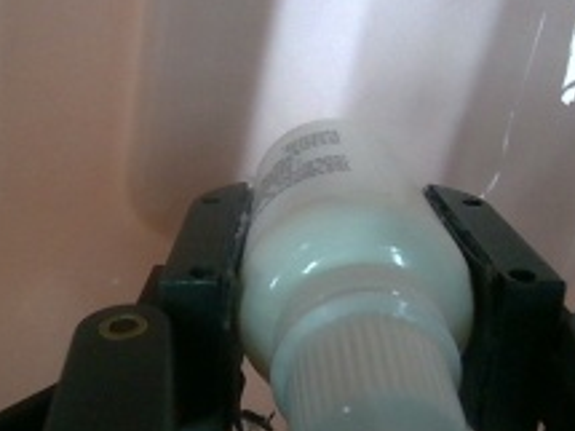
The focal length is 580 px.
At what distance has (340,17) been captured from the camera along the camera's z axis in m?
0.153

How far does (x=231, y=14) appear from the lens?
154mm

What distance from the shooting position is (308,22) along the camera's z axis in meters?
0.154

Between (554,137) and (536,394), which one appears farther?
(554,137)

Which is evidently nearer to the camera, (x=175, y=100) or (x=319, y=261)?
(x=319, y=261)

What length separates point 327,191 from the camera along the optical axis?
8.2cm

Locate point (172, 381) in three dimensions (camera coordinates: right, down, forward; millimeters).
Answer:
(-13, 19, 65)

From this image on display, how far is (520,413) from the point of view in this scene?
0.082m

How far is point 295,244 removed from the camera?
0.078 m

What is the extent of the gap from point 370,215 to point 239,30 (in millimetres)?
96

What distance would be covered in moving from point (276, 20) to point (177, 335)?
0.336 ft

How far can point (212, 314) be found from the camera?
0.255ft

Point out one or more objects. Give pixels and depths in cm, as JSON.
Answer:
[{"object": "small white bottle", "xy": [354, 277], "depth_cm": 7.3}]

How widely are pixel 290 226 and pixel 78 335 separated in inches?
1.20

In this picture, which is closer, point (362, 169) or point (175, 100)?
point (362, 169)

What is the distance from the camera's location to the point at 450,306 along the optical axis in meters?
0.079

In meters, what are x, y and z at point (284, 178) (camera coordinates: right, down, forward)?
(0.000, -0.006, 0.092)

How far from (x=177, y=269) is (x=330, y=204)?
23 mm
